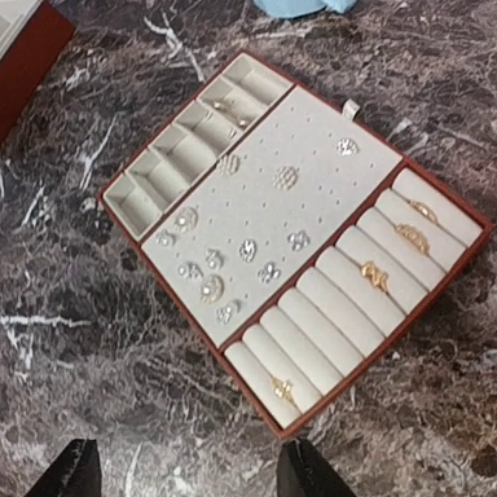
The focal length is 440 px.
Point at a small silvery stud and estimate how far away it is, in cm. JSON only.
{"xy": [249, 246], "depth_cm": 25.1}
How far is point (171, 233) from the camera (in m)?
0.280
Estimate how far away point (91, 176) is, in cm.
36.7
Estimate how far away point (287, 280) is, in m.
0.235
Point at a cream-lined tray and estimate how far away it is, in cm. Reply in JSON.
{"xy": [300, 241], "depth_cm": 23.7}
